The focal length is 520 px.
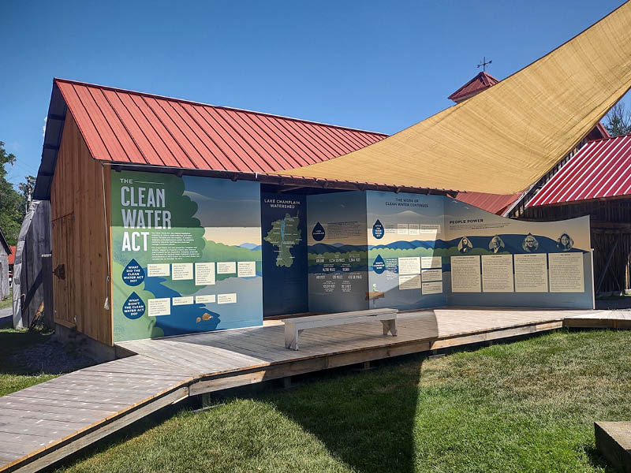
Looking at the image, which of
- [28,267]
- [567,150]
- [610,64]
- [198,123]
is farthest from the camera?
[28,267]

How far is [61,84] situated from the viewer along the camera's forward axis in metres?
9.29

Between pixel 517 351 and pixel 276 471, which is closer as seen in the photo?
pixel 276 471

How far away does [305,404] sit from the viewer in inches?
218

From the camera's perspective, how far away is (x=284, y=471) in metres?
3.89

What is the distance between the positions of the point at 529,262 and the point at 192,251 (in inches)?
267

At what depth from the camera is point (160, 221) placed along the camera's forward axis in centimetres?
791

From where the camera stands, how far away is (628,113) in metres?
36.2

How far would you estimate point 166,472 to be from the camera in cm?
396

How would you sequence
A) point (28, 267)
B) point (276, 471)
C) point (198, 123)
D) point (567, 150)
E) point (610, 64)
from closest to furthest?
point (276, 471)
point (610, 64)
point (567, 150)
point (198, 123)
point (28, 267)

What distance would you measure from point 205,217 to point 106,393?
3.83 m

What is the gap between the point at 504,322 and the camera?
8727 millimetres

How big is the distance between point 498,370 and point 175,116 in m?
7.35

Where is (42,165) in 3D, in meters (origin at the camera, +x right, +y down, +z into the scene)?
(-5.98, -1.54, 11.30)

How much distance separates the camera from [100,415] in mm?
4316

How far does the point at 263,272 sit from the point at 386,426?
5.93 m

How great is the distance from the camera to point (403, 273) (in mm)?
10789

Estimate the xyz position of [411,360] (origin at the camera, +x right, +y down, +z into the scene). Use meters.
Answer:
(1.38, 1.79, 7.45)

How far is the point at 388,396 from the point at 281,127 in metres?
7.56

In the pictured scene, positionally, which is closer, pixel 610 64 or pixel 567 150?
pixel 610 64

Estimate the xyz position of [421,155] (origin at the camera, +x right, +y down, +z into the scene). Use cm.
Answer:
(143, -109, 696)

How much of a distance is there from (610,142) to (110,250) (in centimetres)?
1328

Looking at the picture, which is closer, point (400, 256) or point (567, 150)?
point (567, 150)
